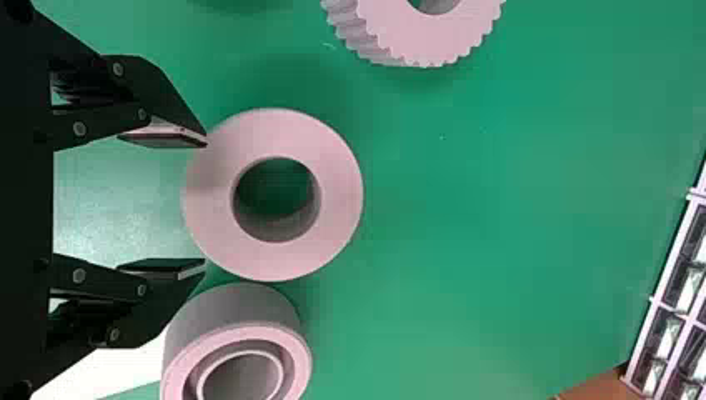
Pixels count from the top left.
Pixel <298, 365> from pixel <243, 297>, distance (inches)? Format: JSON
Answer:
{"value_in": 2.5}
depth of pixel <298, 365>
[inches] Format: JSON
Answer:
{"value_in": 10.0}
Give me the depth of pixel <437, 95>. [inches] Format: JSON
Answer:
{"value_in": 10.7}
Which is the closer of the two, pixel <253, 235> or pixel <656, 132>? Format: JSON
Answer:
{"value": "pixel <253, 235>"}
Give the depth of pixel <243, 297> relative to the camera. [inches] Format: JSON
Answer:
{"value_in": 9.7}
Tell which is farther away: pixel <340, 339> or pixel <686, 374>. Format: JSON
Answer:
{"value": "pixel <686, 374>"}
